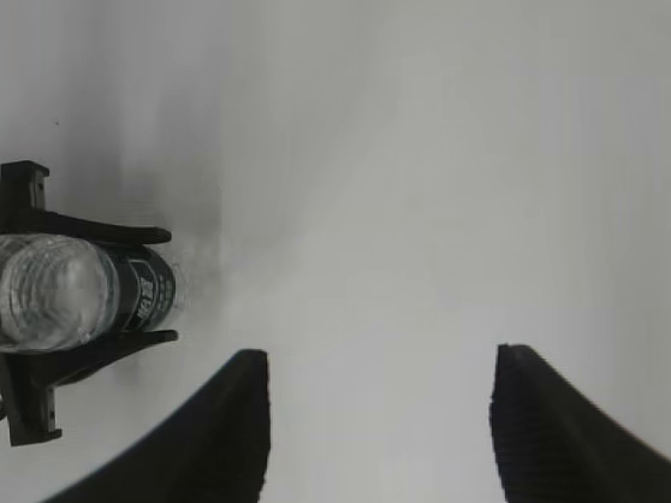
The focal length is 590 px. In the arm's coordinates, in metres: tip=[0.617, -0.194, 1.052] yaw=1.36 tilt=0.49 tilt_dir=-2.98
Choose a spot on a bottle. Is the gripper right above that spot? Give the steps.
Bottle: pixel (71, 291)
Where the gripper would land: (452, 314)
Offset right in the picture ≈ -0.158 m
Offset up in the picture ≈ 0.018 m
Picture right, in the arm's axes = (cos(yaw), sin(yaw)) = (cos(1.36), sin(1.36)) = (0.209, 0.978)
Picture up, in the arm's axes = (-sin(yaw), cos(yaw)) = (-0.978, 0.209)
Move = offset right × picture right + offset up × picture up = -0.158 × (0.209, 0.978) + 0.018 × (-0.978, 0.209) = (-0.051, -0.151) m
New position = tip + move = (0.617, -0.194) + (-0.051, -0.151) = (0.566, -0.345) m
Length of the move = √((-0.051)² + (-0.151)²) = 0.159 m
Lined up (within 0.02 m)? 0.159 ≥ 0.02, so no
